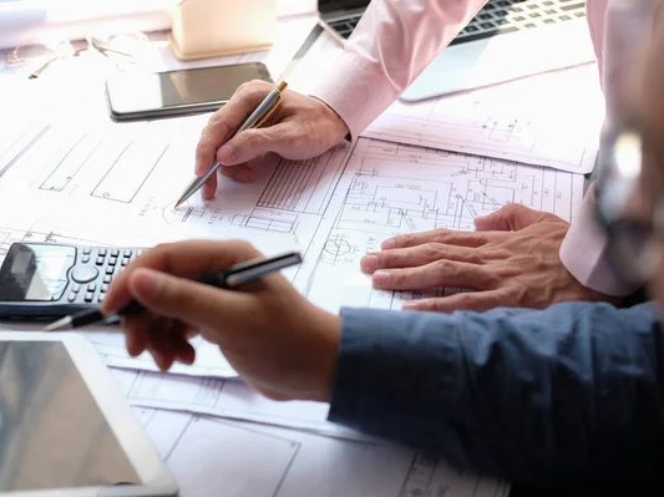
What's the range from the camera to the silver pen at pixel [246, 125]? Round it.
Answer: 77 cm.
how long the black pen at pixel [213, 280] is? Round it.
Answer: 14 cm.
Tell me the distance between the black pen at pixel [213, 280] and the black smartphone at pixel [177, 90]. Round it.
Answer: 30 cm.
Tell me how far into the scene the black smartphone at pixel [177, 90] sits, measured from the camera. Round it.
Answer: 86 cm.
